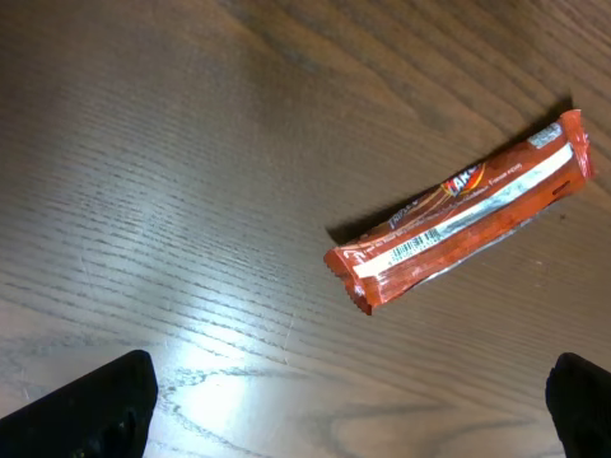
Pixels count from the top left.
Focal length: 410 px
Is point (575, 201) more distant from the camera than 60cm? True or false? False
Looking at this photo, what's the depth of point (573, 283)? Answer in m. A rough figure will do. Around 0.29m
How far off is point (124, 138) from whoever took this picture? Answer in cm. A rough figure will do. Around 22cm
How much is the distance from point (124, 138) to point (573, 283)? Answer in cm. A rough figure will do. Around 31cm
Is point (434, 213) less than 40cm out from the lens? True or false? True
